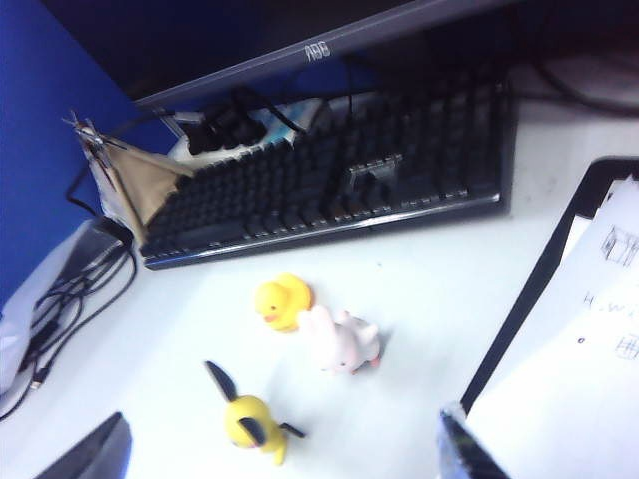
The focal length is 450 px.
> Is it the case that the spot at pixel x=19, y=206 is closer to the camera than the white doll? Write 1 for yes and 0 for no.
0
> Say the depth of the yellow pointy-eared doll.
10.4 inches
